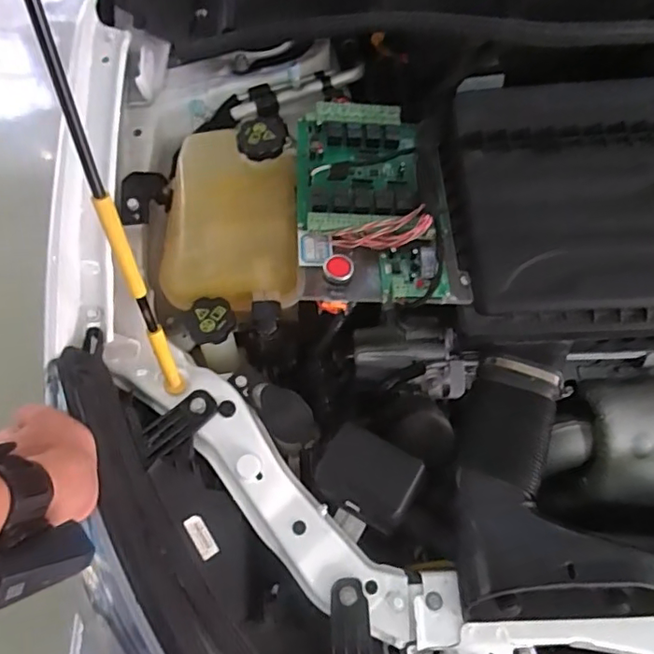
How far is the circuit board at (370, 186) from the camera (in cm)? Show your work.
Edges: (382, 105), (384, 304)
Real span ≈ 20.4 cm
Span in pixels = √((384 - 382)² + (304 - 105)²) = 199 px
Focal length ≈ 550 px
Depth = focal length × real span / span in pixels = 550 × 20.4 / 199 = 56.4 cm
